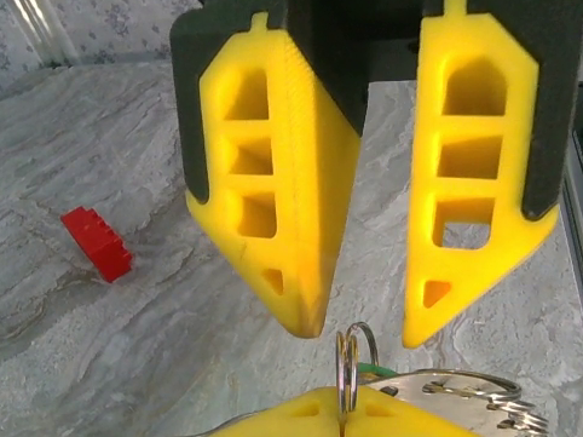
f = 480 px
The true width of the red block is 0.026 m.
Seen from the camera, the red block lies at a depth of 0.342 m.
